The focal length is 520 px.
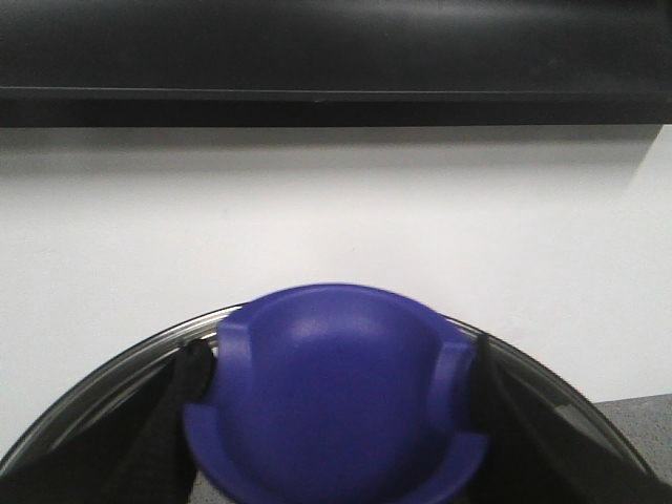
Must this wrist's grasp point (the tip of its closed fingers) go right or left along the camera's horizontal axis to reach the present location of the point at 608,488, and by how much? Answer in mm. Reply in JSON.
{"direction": "right", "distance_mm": 35}

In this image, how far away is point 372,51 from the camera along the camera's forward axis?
12.76 inches

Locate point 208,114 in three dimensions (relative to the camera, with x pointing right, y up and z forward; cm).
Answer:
(-7.6, 6.8, 30.6)

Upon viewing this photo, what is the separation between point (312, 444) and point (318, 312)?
0.105 feet

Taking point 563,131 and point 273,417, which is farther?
point 563,131

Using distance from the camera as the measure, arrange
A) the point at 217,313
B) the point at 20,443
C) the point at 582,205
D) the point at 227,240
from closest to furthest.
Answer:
the point at 20,443 < the point at 217,313 < the point at 227,240 < the point at 582,205

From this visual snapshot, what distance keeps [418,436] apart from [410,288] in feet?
1.15

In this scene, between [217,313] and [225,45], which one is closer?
[217,313]

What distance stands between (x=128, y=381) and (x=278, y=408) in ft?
0.23

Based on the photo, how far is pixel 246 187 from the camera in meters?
0.39

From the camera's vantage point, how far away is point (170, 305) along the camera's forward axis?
1.360 ft

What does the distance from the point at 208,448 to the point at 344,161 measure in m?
0.33

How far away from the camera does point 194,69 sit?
0.983 feet

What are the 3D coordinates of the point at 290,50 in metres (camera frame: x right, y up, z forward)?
(-0.028, 0.109, 0.313)

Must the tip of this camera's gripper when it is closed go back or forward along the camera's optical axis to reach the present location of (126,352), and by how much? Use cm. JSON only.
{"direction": "forward", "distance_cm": 4.9}

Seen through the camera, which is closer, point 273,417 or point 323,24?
point 273,417

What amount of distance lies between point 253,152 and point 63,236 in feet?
0.49

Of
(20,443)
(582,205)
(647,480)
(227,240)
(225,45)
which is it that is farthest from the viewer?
(582,205)

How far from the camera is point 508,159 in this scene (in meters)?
0.42

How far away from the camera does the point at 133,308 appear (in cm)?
41.0

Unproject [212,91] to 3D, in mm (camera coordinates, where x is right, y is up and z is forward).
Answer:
(-71, 80, 298)

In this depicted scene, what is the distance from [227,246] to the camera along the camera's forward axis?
40.6 cm

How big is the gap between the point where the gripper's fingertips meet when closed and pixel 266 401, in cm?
1.6

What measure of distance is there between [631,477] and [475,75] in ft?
0.99

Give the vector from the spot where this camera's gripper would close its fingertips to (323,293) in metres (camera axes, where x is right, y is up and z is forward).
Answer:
(-0.003, 0.017, 0.013)

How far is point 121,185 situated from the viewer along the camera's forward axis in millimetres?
373

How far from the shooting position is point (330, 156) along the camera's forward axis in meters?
0.40
